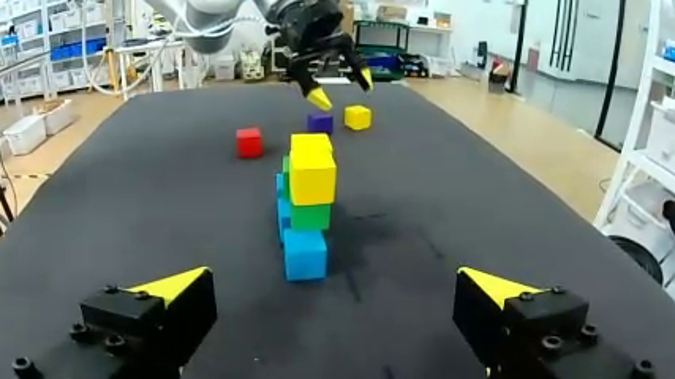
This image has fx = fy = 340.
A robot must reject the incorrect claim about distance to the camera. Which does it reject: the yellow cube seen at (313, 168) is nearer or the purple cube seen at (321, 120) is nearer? The purple cube is nearer
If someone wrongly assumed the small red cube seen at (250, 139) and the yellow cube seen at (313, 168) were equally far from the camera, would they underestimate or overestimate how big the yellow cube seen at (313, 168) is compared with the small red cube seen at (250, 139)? Overestimate
